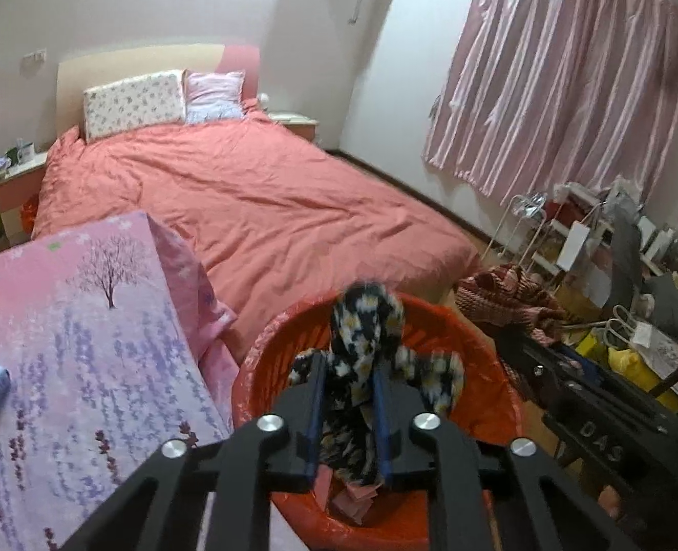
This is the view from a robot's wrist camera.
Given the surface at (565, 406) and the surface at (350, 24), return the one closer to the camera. The surface at (565, 406)
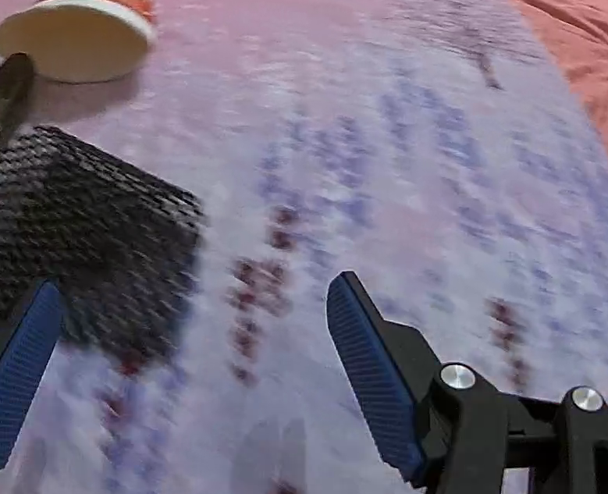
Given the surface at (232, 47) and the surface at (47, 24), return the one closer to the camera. The surface at (47, 24)
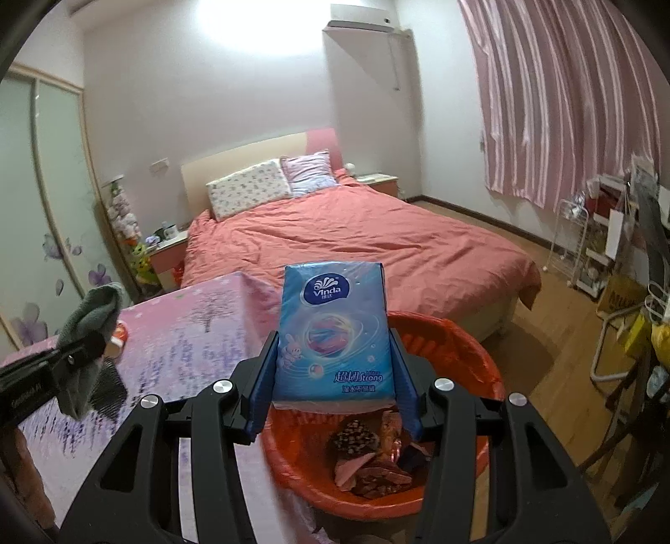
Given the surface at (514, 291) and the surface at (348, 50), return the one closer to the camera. The surface at (514, 291)
